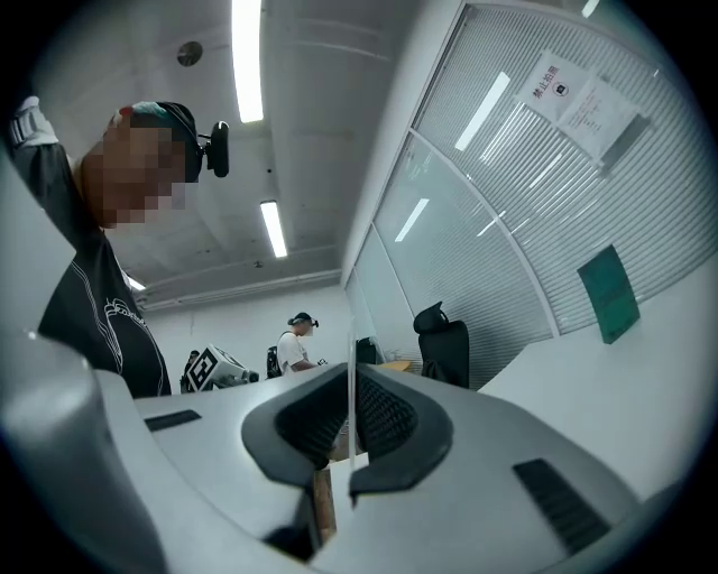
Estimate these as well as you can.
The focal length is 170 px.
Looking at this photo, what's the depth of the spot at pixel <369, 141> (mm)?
Maybe 1627 mm.
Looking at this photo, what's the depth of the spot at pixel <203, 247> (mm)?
Maybe 2947 mm.
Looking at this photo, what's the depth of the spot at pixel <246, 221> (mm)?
Maybe 2903 mm.
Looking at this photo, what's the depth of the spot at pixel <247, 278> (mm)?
Maybe 3514 mm.
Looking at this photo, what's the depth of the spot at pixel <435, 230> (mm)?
Maybe 1173 mm.
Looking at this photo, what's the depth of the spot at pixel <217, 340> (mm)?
Maybe 3023 mm.
